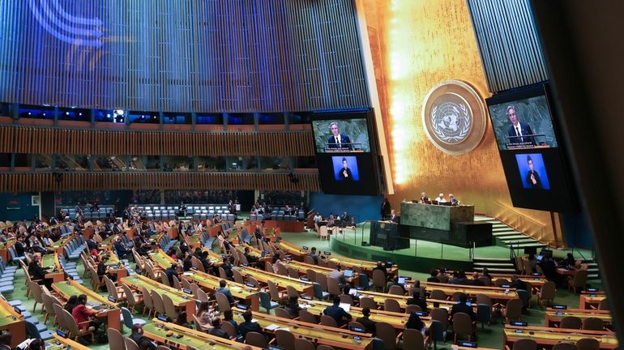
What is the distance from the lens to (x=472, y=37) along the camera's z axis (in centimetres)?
1880

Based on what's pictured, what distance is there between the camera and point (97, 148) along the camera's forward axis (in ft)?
92.0

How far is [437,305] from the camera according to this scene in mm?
9289

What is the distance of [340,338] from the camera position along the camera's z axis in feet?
23.5

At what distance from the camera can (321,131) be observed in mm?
23484

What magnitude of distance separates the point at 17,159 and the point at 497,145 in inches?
969

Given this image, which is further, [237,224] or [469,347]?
[237,224]

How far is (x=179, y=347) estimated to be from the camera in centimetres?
680

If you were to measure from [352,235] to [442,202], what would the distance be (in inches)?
189

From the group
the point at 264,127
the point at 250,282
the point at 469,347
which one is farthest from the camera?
the point at 264,127

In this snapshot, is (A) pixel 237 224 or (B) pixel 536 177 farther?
(A) pixel 237 224

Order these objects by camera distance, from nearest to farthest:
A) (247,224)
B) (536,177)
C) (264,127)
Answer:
(536,177), (247,224), (264,127)

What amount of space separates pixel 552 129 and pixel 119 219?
1854 centimetres

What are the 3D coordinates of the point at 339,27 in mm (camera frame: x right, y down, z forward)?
(1351, -7317, 25109)

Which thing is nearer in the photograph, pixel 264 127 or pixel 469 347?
pixel 469 347

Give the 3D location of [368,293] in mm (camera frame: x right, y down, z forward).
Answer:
(1157, 2439, 10367)

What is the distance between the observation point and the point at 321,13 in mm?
25703

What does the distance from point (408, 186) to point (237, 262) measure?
35.2 feet

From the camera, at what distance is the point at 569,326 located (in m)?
7.92

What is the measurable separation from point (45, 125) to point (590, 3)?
97.5ft

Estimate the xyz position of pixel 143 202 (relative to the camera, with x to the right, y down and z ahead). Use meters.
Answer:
(-10.25, 1.70, 30.62)

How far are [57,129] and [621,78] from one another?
1169 inches

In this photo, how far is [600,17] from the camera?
125 cm
